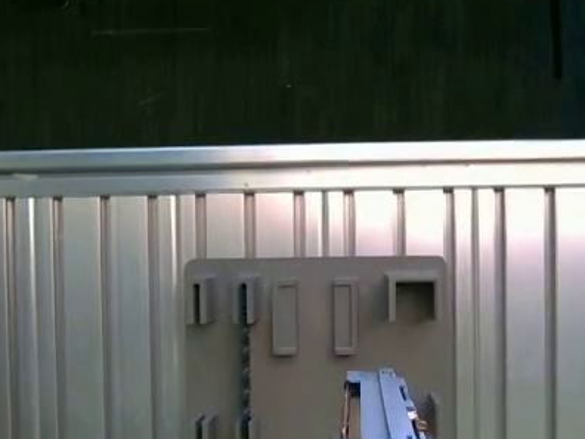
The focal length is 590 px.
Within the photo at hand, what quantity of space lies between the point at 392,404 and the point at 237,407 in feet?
0.907

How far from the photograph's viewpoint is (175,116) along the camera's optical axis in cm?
134.6

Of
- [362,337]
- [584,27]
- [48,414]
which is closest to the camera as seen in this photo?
[362,337]

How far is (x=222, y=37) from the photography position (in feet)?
4.409

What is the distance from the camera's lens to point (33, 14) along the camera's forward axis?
1.396 m

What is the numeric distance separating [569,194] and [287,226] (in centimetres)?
22.5

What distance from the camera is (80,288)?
0.488 meters

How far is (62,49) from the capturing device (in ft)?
4.543

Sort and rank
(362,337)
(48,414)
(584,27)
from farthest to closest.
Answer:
(584,27) > (48,414) > (362,337)

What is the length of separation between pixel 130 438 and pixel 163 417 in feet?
0.105

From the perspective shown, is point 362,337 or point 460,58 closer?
point 362,337

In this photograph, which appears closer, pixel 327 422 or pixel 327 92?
pixel 327 422

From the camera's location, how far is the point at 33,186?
49.7 cm

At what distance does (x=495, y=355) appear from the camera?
44.5cm

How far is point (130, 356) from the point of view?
0.479 metres

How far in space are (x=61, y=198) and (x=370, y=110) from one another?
0.900 metres

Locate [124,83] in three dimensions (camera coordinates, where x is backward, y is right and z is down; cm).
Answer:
(-136.4, -36.8, -29.8)

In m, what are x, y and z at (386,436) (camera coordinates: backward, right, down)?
(-0.176, 0.029, 0.068)

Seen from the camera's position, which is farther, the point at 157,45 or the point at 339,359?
the point at 157,45

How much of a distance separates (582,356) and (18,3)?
4.602 ft

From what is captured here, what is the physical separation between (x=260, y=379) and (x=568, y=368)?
0.799 ft

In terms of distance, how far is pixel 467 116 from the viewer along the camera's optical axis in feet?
4.149

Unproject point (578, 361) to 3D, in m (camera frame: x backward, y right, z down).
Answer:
(-0.436, 0.226, 0.112)
